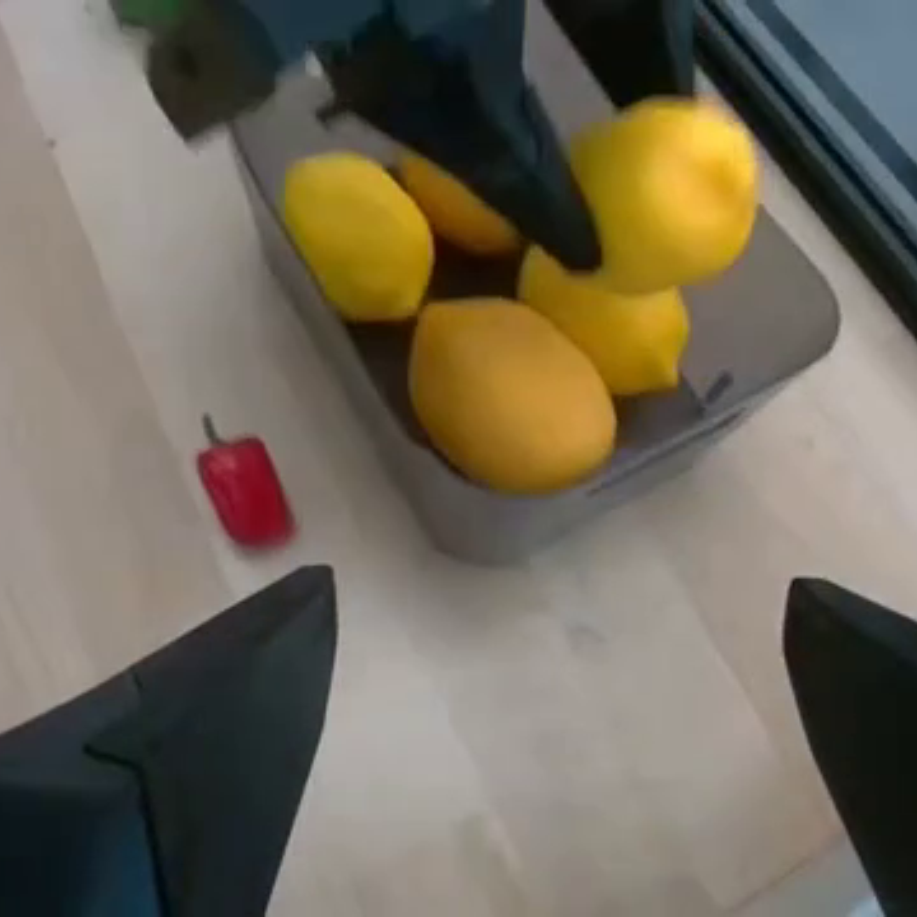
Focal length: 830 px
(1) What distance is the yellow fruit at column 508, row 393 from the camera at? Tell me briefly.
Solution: About 249 mm.
